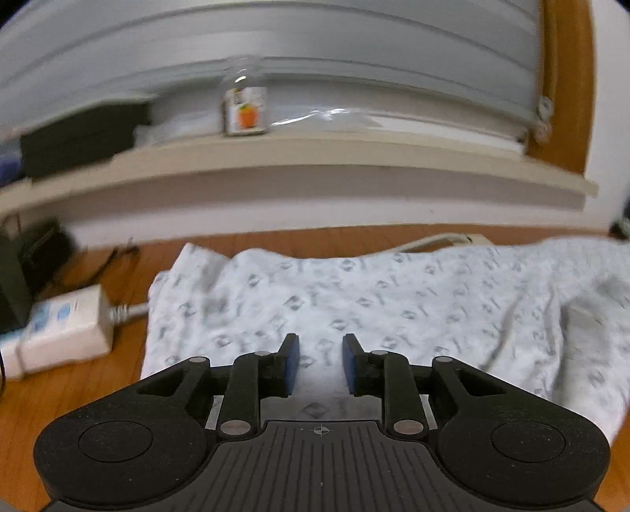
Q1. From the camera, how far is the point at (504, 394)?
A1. About 66 mm.

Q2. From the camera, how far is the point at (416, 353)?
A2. About 161 mm.

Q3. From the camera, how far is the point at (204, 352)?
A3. About 153 mm.

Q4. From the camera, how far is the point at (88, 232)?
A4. About 281 mm.

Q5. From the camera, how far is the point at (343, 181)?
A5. About 332 mm.

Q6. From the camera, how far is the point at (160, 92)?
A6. About 275 mm.

